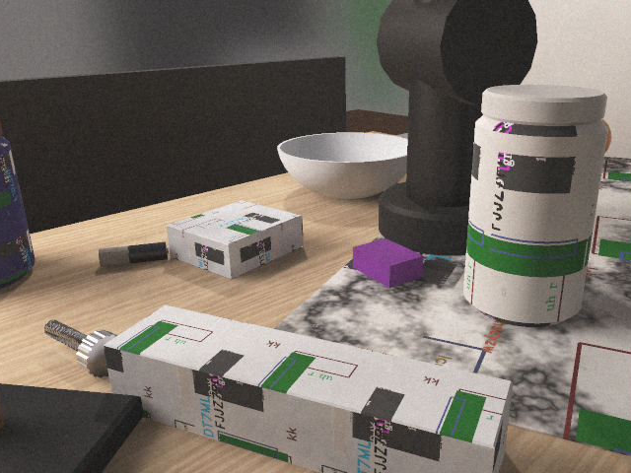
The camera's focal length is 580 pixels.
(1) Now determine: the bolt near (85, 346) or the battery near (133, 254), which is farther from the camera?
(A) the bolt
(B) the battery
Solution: B
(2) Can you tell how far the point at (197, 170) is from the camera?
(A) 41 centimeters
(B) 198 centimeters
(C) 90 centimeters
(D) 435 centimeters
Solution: C
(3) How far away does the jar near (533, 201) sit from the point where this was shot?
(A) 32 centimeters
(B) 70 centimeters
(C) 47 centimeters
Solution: A
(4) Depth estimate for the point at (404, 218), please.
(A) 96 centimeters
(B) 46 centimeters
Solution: B
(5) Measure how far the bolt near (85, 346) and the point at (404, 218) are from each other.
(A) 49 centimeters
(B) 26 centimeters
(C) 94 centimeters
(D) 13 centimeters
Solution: B
